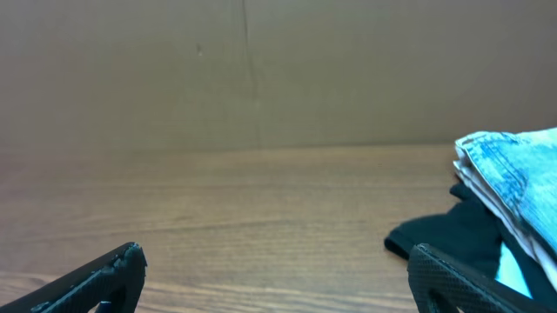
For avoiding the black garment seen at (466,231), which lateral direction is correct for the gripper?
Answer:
Left.
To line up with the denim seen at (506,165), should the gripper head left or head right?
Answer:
Right.
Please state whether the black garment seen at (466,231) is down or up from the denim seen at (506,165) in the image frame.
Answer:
Down.
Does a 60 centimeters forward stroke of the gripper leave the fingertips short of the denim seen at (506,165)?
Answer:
No.
